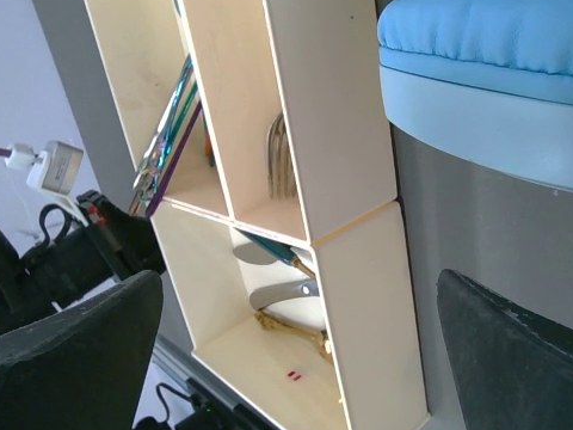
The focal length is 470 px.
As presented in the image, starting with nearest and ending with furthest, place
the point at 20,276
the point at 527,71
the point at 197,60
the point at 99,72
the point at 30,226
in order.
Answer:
the point at 527,71
the point at 197,60
the point at 20,276
the point at 99,72
the point at 30,226

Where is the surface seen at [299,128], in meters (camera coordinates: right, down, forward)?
(0.006, -0.040, 0.216)

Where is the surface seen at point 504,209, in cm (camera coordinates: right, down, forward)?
(10.5, -0.3, 22.0)

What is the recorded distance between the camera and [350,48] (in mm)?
230

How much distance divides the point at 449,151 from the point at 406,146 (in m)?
0.127

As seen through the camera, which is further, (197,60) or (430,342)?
(430,342)

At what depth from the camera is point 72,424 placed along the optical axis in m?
0.094

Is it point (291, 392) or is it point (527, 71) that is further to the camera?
point (291, 392)

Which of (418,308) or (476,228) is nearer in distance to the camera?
(476,228)

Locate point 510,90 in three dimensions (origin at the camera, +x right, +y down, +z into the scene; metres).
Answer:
(0.052, -0.029, 0.105)

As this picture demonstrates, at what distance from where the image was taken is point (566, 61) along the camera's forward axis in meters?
0.092

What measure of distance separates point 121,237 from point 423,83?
1.184ft

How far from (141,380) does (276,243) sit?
0.794ft

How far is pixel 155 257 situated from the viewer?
1.500ft

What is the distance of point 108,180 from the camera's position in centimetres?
74.5

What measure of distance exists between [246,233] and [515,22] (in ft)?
1.033

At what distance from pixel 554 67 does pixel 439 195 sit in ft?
0.516

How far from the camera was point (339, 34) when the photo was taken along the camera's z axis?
224 millimetres

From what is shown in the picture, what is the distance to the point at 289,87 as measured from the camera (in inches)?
8.25

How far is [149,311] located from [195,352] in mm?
332

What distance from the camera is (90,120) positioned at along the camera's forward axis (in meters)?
0.703

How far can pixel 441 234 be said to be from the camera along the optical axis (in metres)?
0.257

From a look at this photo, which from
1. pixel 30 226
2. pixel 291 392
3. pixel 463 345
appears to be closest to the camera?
pixel 463 345
